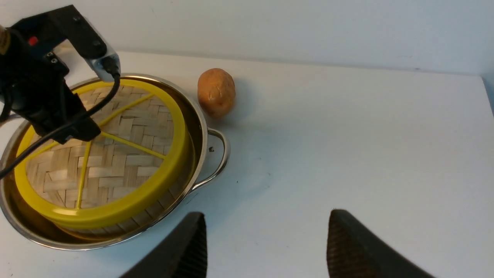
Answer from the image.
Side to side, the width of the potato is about 6.0 cm.
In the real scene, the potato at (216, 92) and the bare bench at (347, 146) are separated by 22.0 cm, point to point.
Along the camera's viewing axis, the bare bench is 54.6 cm out.
